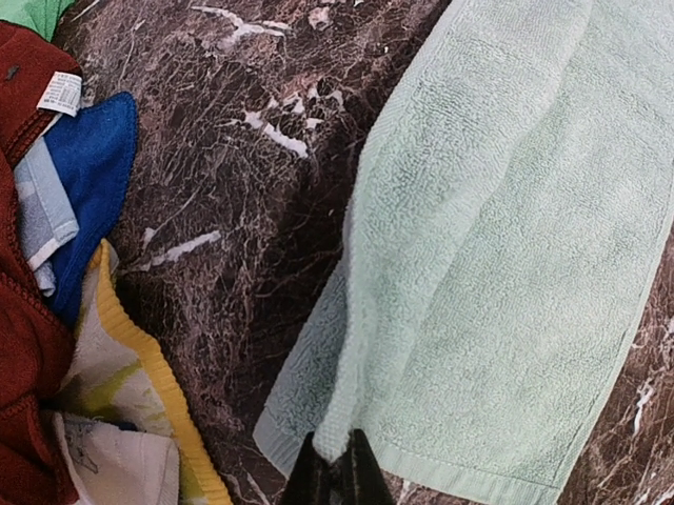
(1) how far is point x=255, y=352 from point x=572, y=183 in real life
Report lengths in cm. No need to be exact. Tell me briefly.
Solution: Point x=572, y=183 and point x=255, y=352 sit about 17 cm from each other.
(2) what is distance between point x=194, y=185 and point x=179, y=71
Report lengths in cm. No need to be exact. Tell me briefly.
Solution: Point x=194, y=185 and point x=179, y=71 sit about 7 cm from each other.
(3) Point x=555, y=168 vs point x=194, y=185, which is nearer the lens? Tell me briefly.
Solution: Of point x=194, y=185 and point x=555, y=168, the one nearer the lens is point x=555, y=168.
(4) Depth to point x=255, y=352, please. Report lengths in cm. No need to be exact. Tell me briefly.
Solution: Along the camera's viewing axis, point x=255, y=352 is 16 cm out.
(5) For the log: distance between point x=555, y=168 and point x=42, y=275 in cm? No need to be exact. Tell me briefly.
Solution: The actual distance between point x=555, y=168 and point x=42, y=275 is close to 26 cm.
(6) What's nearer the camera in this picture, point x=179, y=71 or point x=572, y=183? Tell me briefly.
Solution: Between point x=179, y=71 and point x=572, y=183, the lens is nearest to point x=572, y=183.
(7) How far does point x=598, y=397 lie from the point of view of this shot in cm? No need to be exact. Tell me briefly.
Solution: The range from the camera to point x=598, y=397 is 13 cm.
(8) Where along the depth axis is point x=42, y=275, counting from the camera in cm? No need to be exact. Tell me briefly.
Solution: The depth of point x=42, y=275 is 15 cm.
